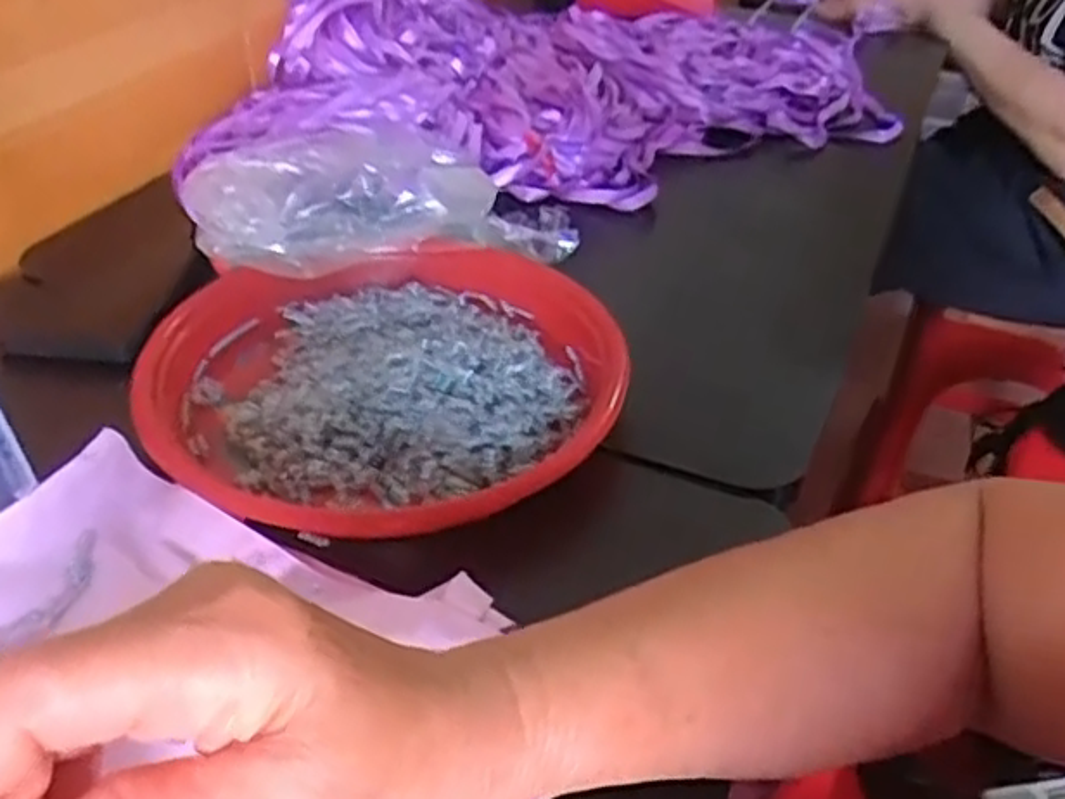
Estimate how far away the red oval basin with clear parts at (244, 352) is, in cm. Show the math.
Edges: (130, 418), (630, 364)
Actual size ≈ 25.8 cm
Size in the image = √((630 - 130)² + (418 - 364)²) = 503 px
Focal length ≈ 980 px
Distance from the camera = focal length · actual size / size in the image = 980 · 25.8 / 503 = 50.3 cm
